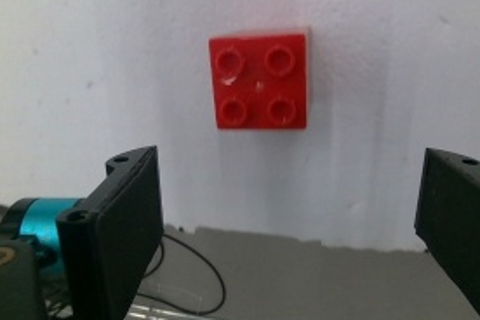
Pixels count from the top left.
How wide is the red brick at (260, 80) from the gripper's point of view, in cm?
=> 3.1 cm
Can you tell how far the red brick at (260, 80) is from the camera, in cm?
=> 12.1 cm
